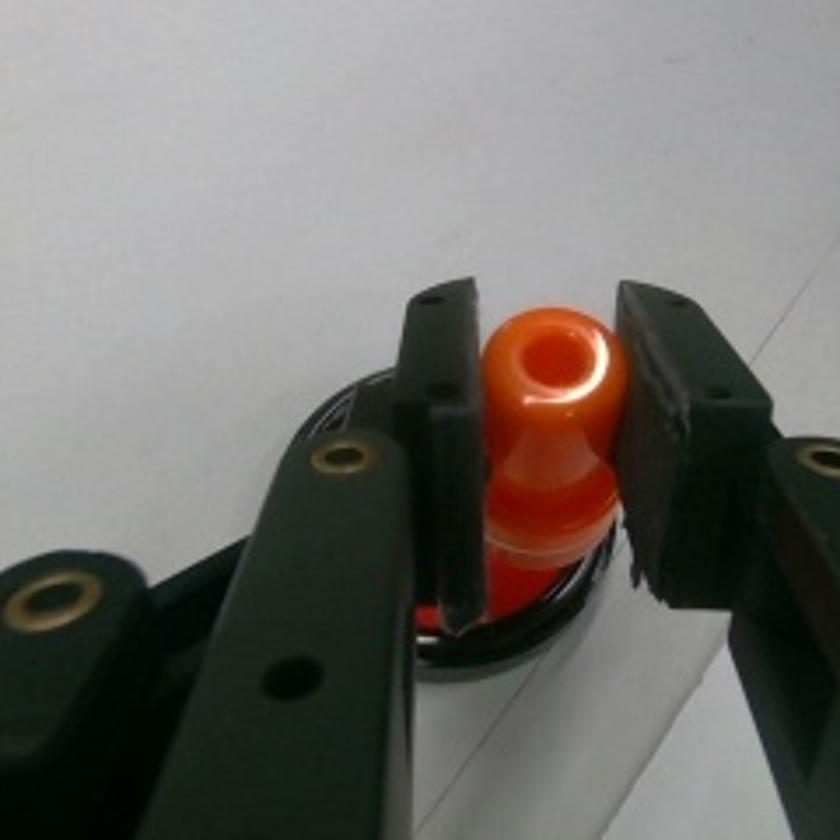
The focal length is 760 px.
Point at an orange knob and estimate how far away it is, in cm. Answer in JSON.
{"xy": [551, 355], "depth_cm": 10.4}
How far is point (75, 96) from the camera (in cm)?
23.4
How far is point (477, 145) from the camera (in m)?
0.237
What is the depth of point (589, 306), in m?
0.202
